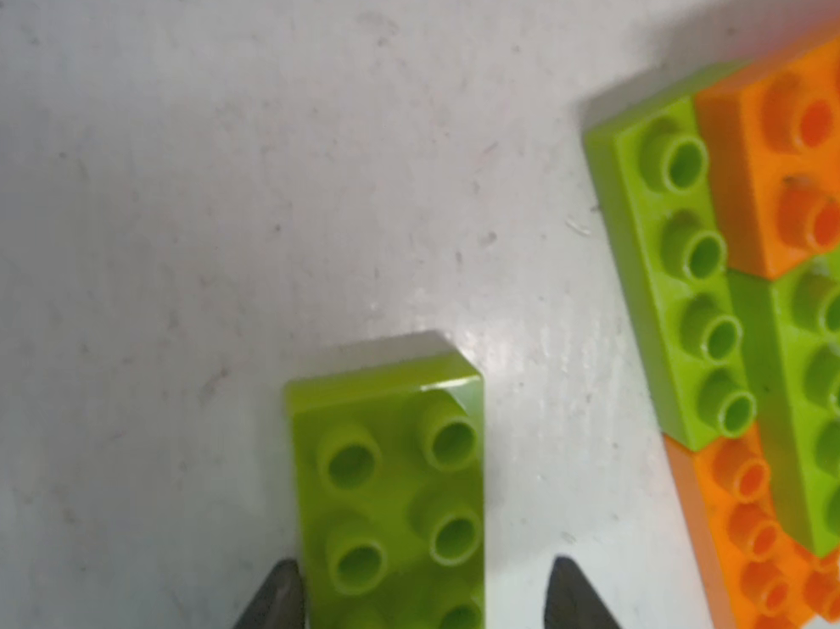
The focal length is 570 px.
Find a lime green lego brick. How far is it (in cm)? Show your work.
Position in the image: (386, 497)
Opposite edges: (301, 551), (483, 532)
Size in the image = sqrt((483 - 301)^2 + (551 - 532)^2) = 183 px
Actual size ≈ 2.8 cm
Distance = focal length * actual size / size in the image = 570 * 2.8 / 183 = 8.7 cm
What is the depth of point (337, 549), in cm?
8.4
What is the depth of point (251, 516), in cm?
9.3
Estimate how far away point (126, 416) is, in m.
0.084
